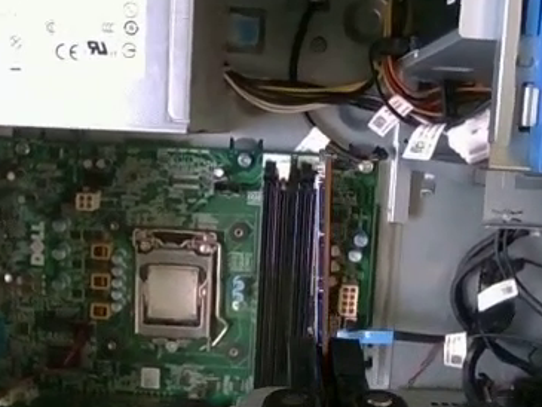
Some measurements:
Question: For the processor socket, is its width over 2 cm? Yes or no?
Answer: Yes

